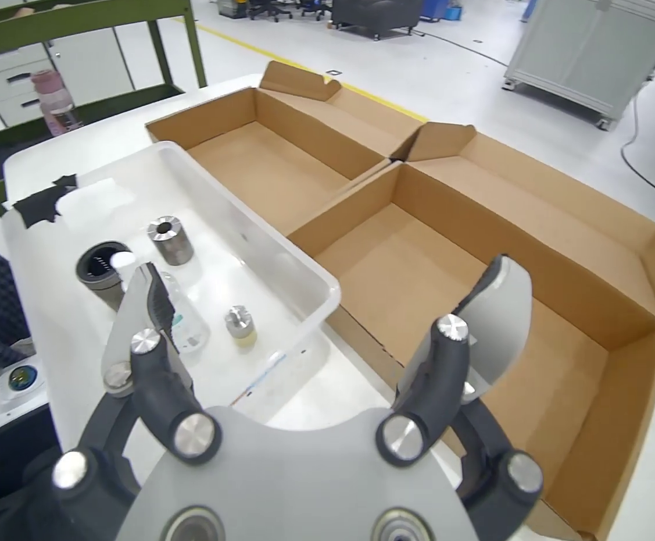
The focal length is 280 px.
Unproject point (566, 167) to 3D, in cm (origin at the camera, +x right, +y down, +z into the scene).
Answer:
(149.2, -63.2, 169.4)

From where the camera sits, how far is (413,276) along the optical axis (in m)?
0.34

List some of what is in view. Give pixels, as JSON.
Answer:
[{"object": "clear plastic tray", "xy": [274, 232]}]

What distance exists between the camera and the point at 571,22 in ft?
5.69

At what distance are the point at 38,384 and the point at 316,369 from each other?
0.52 metres

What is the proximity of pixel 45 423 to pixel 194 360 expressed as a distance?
0.43 meters

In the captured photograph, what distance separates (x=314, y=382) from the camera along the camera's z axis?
0.28 m

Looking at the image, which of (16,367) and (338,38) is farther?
(338,38)

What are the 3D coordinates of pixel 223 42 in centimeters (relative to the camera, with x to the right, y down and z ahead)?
(-115.0, -249.3, 270.3)

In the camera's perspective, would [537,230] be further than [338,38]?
No

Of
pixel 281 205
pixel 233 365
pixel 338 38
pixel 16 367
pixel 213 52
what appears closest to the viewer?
pixel 233 365

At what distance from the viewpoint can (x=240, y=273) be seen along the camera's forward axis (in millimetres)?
334

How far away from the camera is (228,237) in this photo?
34.1 centimetres

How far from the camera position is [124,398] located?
7.8cm

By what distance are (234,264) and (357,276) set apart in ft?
0.50

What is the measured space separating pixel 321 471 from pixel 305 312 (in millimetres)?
235

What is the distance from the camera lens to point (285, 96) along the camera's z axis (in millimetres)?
495

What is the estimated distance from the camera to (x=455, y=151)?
1.577 feet
